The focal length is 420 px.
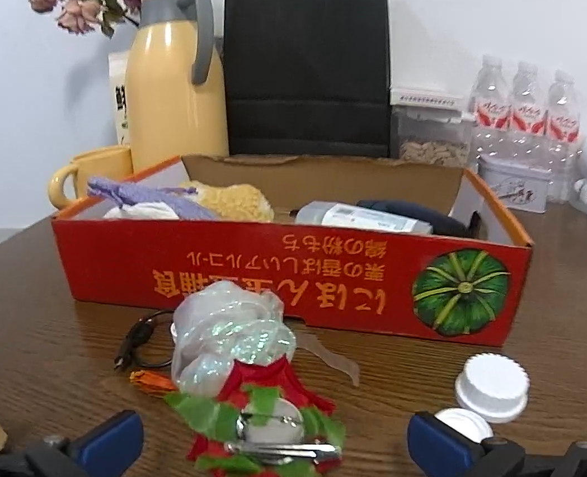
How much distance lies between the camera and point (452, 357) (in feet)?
0.758

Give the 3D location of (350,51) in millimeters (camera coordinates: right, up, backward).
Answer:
(81, 273, -556)

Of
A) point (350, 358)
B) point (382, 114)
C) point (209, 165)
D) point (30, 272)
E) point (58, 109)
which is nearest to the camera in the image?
point (350, 358)

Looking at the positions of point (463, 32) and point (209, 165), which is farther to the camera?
point (463, 32)

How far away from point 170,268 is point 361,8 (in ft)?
1.549

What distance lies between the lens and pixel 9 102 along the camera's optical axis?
0.874m

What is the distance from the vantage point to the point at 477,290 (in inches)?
8.89

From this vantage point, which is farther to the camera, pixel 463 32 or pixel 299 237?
pixel 463 32

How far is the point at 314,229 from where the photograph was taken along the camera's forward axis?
0.233 m

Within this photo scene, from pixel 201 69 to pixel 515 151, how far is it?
47.5cm

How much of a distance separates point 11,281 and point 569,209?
768 mm

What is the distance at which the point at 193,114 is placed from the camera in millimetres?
517

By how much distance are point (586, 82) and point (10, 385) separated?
848 millimetres

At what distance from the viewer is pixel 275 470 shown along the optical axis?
138 mm

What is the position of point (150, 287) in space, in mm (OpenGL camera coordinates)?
(-100, -32, -277)

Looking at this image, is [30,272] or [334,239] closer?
[334,239]

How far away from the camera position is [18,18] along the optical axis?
77.9cm

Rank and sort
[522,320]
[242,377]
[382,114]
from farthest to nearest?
1. [382,114]
2. [522,320]
3. [242,377]

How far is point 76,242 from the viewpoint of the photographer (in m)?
0.275

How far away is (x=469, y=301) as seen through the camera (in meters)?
0.230

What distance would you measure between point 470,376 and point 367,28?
19.88 inches

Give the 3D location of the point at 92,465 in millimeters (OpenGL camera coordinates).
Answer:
(-50, -55, -83)

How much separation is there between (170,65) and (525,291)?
0.472 meters
